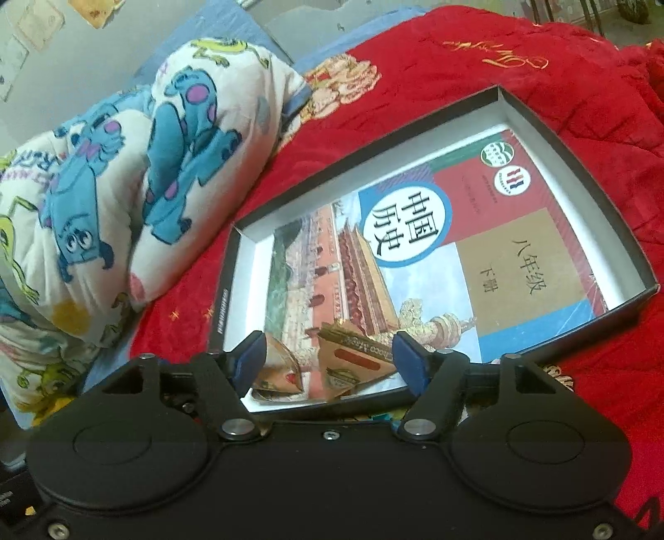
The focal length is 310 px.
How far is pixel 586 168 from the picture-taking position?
5.30 inches

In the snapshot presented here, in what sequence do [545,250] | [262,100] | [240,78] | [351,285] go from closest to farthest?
[545,250]
[351,285]
[240,78]
[262,100]

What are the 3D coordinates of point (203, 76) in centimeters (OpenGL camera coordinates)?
(-18.7, 27.3, -37.0)

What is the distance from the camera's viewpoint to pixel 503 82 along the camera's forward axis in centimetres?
24.9

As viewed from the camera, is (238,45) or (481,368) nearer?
(481,368)

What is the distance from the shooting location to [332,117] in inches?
16.99

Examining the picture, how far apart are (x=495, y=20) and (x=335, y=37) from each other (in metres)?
0.726

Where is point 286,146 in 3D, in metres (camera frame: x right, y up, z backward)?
(-0.072, 0.188, -0.478)

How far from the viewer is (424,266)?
21.4cm

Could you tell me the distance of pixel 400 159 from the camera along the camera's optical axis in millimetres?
274

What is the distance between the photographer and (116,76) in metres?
0.815

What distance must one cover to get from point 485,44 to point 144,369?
50.5 cm

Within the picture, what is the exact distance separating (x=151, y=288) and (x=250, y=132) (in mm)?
290

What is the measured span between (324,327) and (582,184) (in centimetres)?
19.1

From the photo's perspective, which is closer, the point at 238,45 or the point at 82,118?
the point at 238,45

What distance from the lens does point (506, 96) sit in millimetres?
211

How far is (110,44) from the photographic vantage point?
714 mm

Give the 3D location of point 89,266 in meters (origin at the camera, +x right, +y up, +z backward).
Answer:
(-0.383, -0.008, -0.381)

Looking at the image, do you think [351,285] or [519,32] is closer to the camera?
[351,285]

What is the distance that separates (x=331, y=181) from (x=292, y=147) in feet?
0.646

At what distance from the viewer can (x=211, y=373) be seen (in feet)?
0.258

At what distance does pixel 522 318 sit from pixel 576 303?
36 millimetres

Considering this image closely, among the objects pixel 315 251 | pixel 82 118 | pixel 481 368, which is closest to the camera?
pixel 481 368
